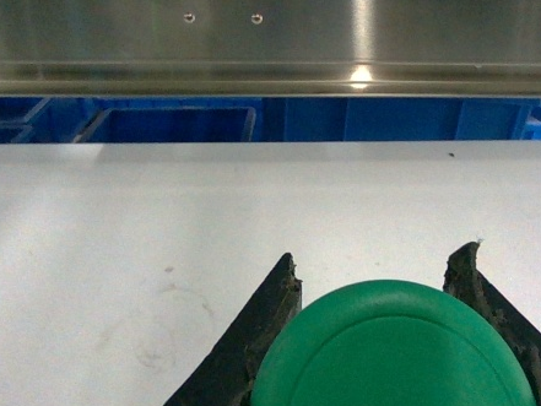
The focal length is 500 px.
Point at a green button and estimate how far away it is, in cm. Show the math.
Location: (387, 361)
Edges: (264, 361), (517, 361)
Size in the image = 517 - 264 = 253 px
Real size: about 3.5 cm
Distance = focal length * real size / size in the image = 500 * 3.5 / 253 = 6.9 cm
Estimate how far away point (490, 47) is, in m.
0.420
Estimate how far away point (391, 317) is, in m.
0.069
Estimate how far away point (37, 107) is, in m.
1.032
